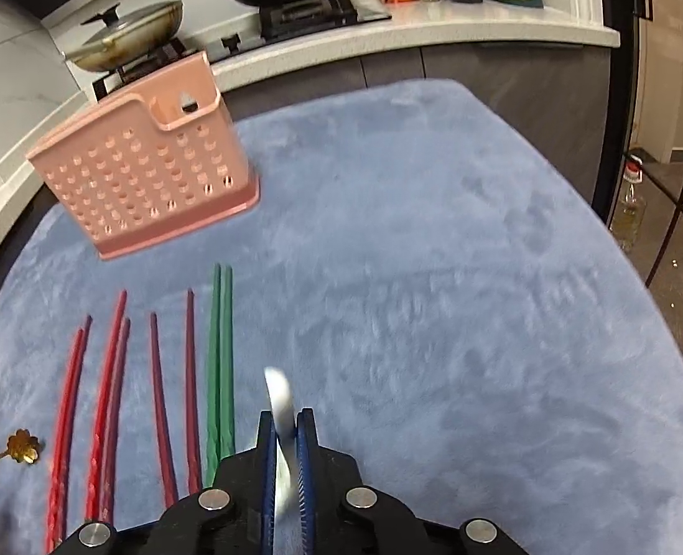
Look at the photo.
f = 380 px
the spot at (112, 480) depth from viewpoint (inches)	7
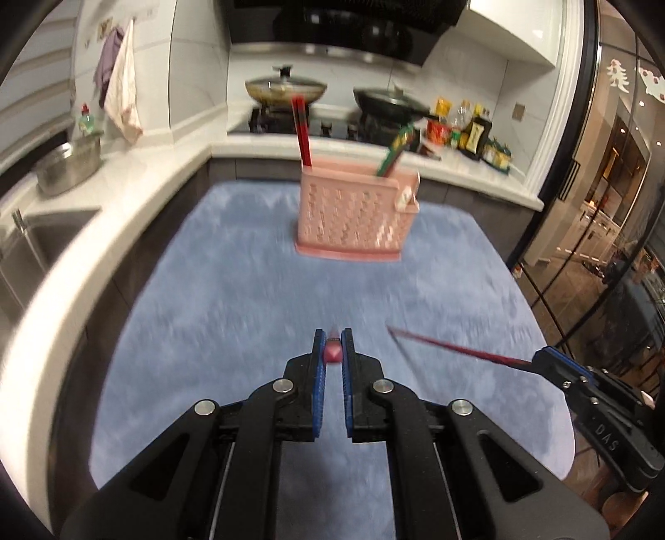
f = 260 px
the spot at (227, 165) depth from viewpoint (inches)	27
